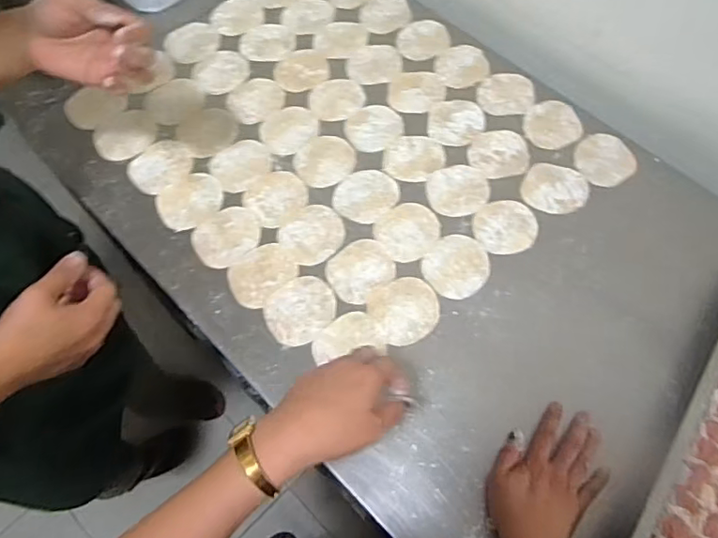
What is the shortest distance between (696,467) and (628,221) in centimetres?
29.9

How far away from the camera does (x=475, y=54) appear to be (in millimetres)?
831

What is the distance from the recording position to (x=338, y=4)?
0.884 metres

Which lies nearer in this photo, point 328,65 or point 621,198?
point 621,198

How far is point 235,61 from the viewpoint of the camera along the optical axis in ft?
2.705

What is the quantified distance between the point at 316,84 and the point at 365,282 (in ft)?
1.073

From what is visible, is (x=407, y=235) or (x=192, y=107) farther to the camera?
(x=192, y=107)

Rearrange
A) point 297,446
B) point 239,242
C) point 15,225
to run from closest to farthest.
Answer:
point 297,446
point 15,225
point 239,242

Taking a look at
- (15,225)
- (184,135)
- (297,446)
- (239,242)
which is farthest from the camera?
(184,135)

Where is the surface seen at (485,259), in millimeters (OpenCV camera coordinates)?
(157, -12, 680)

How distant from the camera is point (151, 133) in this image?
2.504ft

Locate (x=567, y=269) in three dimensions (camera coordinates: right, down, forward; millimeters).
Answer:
(259, 0, 683)

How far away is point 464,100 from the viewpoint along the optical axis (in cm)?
79.9

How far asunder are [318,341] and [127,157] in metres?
0.371

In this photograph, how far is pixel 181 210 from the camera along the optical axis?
2.323ft

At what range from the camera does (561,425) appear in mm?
585

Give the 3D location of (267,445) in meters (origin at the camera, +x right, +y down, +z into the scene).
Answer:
(-0.061, 0.118, 0.368)

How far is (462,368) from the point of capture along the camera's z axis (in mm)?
625

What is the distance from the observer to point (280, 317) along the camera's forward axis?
650 mm

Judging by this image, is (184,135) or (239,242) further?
(184,135)

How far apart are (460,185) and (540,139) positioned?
5.47 inches

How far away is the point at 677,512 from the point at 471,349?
0.248 m

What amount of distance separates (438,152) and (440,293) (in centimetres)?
21.0
